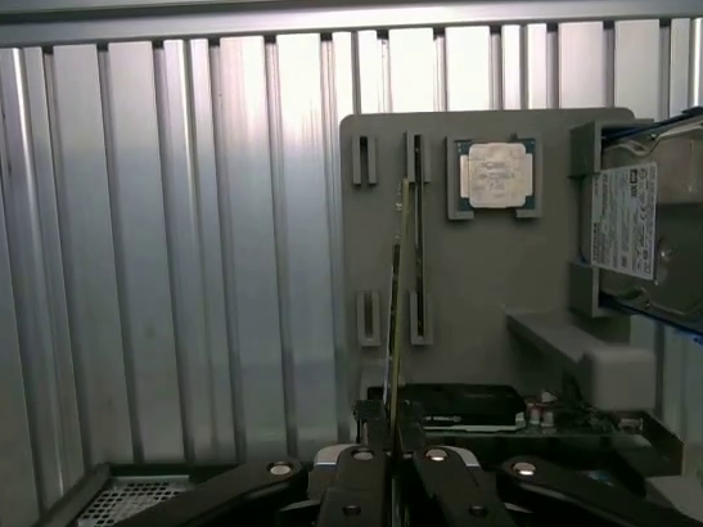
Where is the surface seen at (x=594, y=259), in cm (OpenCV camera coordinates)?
(15.9, -0.3, 32.8)

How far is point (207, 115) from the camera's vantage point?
1.178 feet

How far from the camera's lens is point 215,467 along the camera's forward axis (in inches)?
14.64

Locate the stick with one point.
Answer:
(395, 293)

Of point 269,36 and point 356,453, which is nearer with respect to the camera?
point 356,453

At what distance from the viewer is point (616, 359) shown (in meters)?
0.227

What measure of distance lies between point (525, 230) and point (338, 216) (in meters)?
0.132

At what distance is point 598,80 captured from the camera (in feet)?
1.151

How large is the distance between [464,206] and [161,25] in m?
0.246

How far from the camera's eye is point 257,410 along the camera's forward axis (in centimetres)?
38.0

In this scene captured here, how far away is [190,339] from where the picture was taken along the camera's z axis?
1.232 feet

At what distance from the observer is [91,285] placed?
0.373m

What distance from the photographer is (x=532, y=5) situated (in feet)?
1.142

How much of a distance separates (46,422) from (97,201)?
17.4 centimetres

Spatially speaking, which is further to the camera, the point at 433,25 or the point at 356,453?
the point at 433,25

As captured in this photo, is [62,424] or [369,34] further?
[62,424]

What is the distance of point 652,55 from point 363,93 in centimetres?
20.6

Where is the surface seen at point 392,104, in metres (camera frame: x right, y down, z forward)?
(0.029, -0.112, 0.356)
